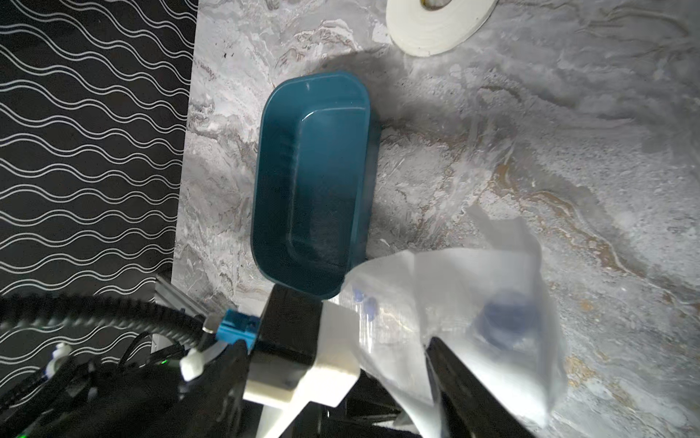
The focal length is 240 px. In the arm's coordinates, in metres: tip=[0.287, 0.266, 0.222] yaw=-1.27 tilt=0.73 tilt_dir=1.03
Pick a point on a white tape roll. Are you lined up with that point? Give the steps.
White tape roll: at (426, 32)
Going straight down, the gripper lands at: (355, 341)
Offset right in the picture ≈ -0.003 m
Offset up in the picture ≈ 0.250 m
Picture right, in the arm's axes = (cos(yaw), sin(yaw)) = (cos(-1.27), sin(-1.27)) = (0.296, -0.955)
Picture up, in the arm's axes = (-sin(yaw), cos(yaw)) = (0.955, 0.296)
Move = offset right × picture right + offset up × picture up = -0.003 × (0.296, -0.955) + 0.250 × (0.955, 0.296) = (0.238, 0.077) m
New position = tip + move = (0.287, 0.266) + (0.238, 0.077) = (0.525, 0.343) m
Distance to move = √(0.238² + 0.077²) = 0.250 m
Lined up (within 0.02 m)? 0.250 ≥ 0.02, so no
